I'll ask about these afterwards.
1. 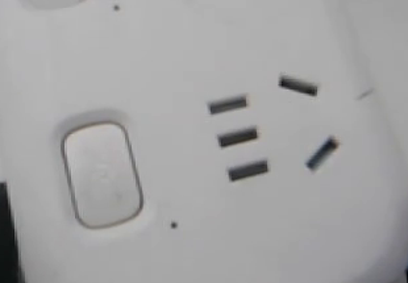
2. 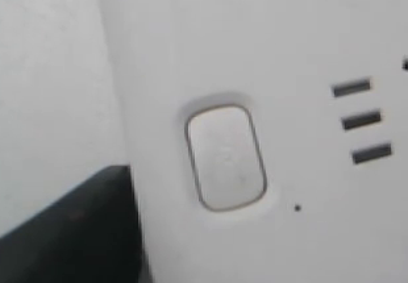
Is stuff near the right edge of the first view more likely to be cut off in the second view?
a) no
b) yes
b) yes
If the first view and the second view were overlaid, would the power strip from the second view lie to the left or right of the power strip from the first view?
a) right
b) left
a) right
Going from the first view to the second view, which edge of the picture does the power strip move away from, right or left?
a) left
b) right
a) left
